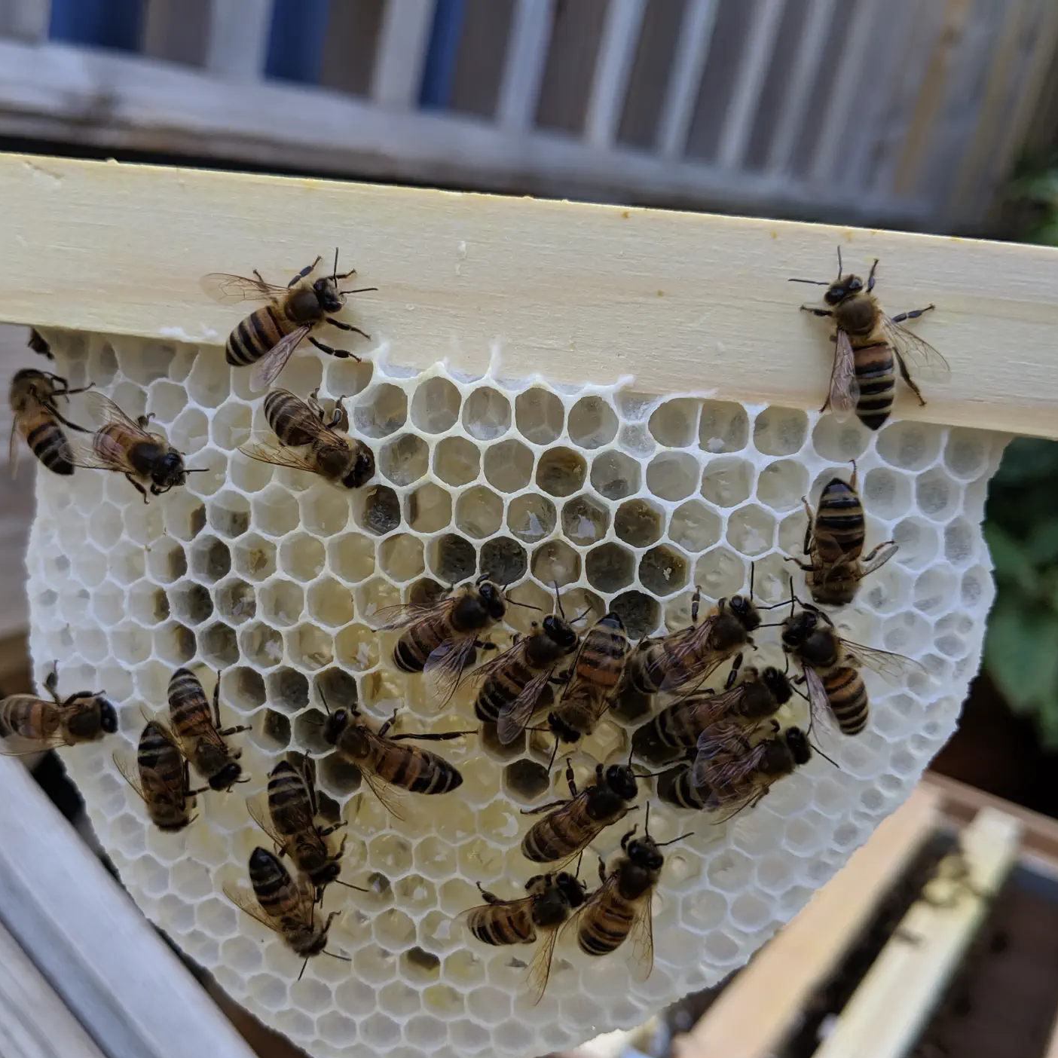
A straight line from the honey bee at 869,347 to pixel 843,496 would be 1.9 cm long.
The camera sees pixel 20,956 at a depth of 16.6 cm.
Weighing the honey bee at 869,347 against pixel 484,466 for camera distance, the nearer is the honey bee at 869,347.
